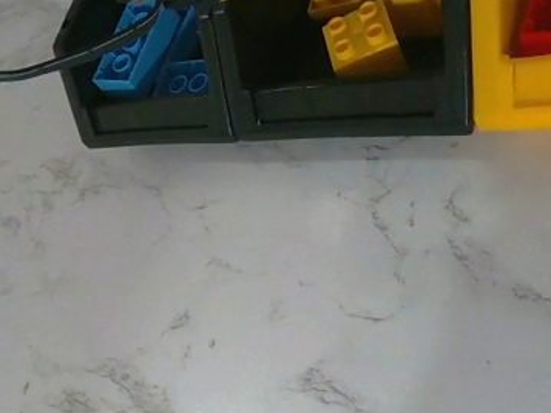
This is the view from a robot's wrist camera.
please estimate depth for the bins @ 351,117 29.9 centimeters
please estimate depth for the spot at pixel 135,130 37.2 centimeters
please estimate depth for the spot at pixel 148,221 37.5 centimeters
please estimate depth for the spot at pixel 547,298 25.6 centimeters
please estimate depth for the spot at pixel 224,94 32.5 centimeters
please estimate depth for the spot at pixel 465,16 25.7 centimeters
